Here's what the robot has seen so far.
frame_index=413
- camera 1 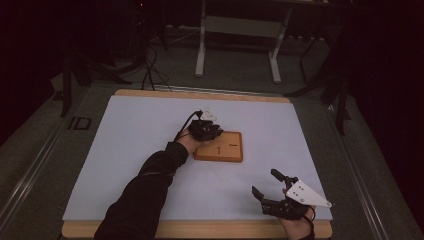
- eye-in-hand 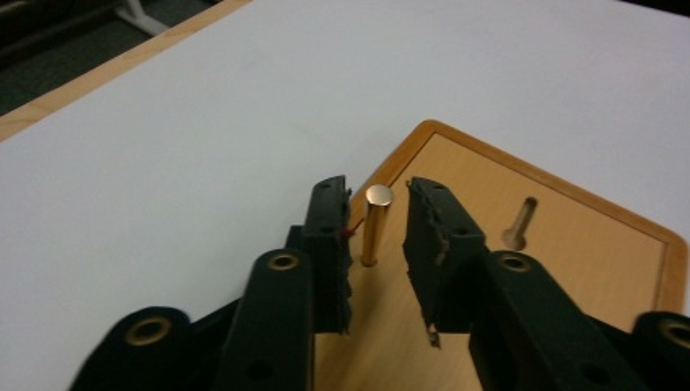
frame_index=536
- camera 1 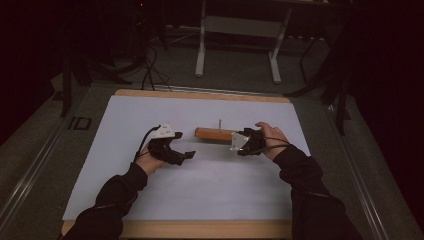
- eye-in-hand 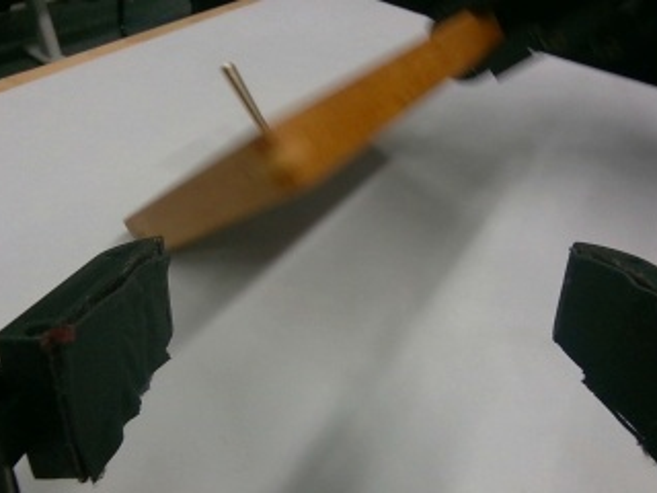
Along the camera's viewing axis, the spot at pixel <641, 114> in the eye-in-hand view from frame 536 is 38.4 centimetres out.
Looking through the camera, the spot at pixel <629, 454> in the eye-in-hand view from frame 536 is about 17.1 centimetres away.
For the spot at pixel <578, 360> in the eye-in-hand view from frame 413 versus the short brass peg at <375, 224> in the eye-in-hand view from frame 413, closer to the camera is the spot at pixel <578, 360> in the eye-in-hand view from frame 413.
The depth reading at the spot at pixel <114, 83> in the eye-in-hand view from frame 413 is 22.5 centimetres.
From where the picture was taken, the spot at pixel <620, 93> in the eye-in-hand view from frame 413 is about 23.1 centimetres away.
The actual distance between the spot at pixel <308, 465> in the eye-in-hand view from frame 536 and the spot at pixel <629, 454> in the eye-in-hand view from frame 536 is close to 12.3 centimetres.
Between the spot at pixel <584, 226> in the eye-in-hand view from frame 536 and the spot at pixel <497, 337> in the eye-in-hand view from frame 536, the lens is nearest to the spot at pixel <497, 337> in the eye-in-hand view from frame 536.
